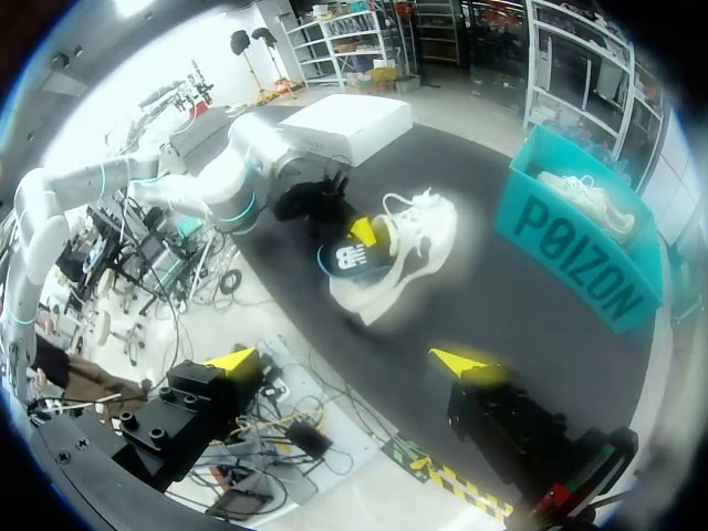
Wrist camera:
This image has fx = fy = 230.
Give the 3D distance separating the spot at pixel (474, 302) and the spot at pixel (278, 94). 204.4 in
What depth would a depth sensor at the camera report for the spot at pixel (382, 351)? 13.9 in
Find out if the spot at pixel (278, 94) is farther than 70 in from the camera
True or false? True
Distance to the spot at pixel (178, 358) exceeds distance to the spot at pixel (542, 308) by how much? 39.9 in
